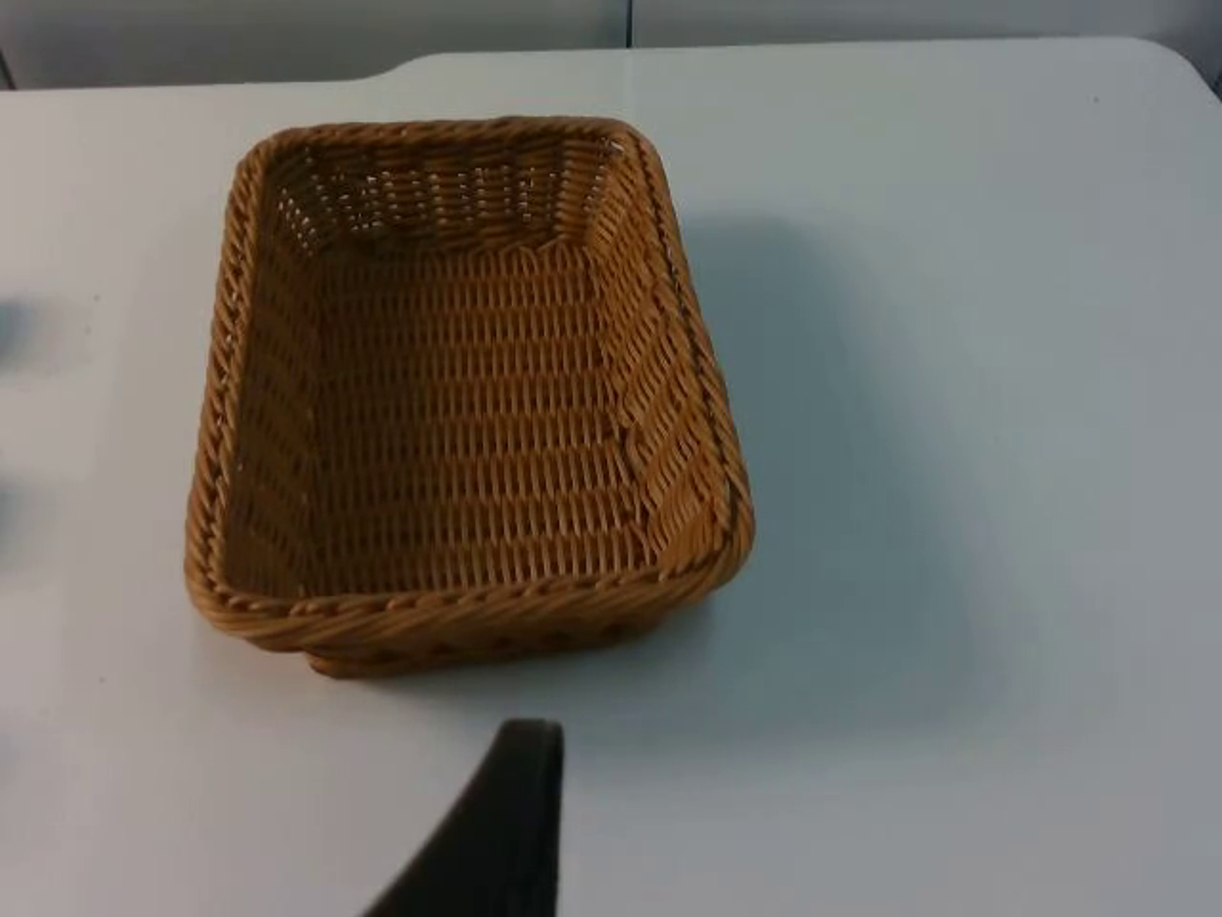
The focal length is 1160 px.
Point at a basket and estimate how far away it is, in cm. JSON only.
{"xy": [457, 392], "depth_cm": 53.4}
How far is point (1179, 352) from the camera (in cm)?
56.5
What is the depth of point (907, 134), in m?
0.685
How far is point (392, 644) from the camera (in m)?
0.401
